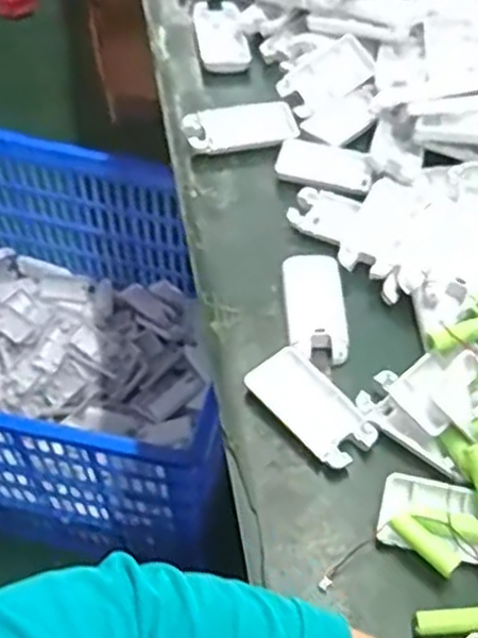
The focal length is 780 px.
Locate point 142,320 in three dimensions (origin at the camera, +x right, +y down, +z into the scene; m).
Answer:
(-0.164, 0.006, 1.375)

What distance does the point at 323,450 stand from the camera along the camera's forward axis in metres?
0.51

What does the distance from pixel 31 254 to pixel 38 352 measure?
193 mm

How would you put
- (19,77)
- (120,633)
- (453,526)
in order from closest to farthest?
(120,633)
(453,526)
(19,77)

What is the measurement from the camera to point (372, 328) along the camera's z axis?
0.60 meters

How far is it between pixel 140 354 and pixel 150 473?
372 millimetres

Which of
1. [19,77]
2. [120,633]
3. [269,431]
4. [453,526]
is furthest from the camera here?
[19,77]

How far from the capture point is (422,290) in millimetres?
568

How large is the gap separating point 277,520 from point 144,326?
90.7cm

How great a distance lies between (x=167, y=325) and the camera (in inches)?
53.85

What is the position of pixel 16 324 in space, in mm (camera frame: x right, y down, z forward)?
(-375, 15, 1372)

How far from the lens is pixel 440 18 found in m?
0.75

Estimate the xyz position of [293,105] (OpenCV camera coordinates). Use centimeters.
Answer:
(5.1, -19.0, 72.6)

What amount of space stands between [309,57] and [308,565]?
484 mm

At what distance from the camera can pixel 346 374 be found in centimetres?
56.7

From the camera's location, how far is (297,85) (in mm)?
736

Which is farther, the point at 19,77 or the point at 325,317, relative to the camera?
the point at 19,77

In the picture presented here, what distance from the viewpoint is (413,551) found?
1.546 ft

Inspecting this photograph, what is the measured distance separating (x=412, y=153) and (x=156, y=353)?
29.95 inches

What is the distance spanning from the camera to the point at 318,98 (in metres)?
0.74

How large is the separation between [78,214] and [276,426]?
882mm

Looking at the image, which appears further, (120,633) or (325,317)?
(325,317)
